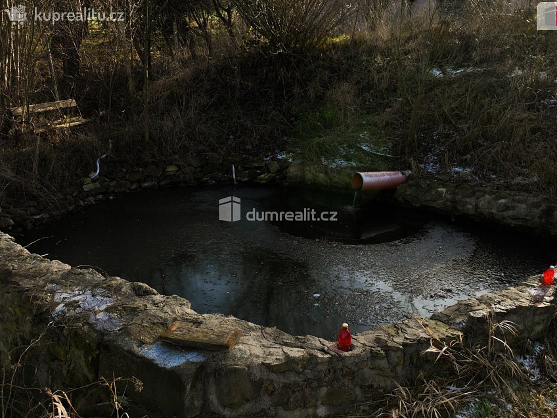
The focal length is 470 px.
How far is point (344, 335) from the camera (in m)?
3.240
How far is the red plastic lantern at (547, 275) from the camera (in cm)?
439.1
